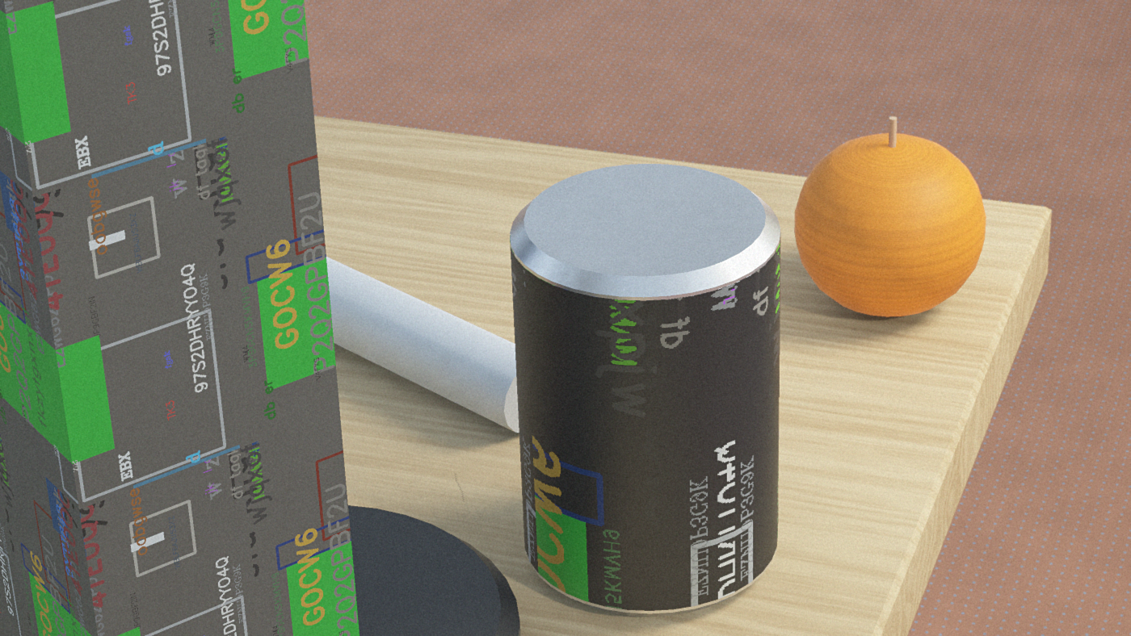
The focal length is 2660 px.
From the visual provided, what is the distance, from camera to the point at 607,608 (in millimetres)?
748

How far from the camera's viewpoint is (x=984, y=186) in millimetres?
2292

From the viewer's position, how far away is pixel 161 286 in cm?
46.1

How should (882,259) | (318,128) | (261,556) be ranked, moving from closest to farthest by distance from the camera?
(261,556), (882,259), (318,128)

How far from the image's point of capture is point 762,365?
0.725 m

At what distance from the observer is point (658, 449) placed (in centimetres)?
71.9

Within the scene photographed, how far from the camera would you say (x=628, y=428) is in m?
0.716

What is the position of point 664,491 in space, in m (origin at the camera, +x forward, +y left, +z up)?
(0.726, -0.027, -0.047)

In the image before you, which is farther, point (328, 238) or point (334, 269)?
point (328, 238)

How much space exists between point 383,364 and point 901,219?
174mm

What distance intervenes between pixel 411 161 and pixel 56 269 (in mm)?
564

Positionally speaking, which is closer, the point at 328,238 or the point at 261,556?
the point at 261,556

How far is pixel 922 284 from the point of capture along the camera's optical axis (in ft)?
2.841

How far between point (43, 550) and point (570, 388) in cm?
24.5

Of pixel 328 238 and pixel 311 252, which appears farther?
pixel 328 238

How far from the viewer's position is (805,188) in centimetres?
88.4

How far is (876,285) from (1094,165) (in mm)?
1505

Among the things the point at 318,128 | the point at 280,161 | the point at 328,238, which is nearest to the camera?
the point at 280,161

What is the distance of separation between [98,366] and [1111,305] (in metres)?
1.727

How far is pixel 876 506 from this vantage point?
79.6 cm

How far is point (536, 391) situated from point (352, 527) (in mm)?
75

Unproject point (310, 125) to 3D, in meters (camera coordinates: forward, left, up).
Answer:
(0.466, 0.045, 0.034)

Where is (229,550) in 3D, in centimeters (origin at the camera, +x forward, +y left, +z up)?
(49.3, 6.2, -4.3)
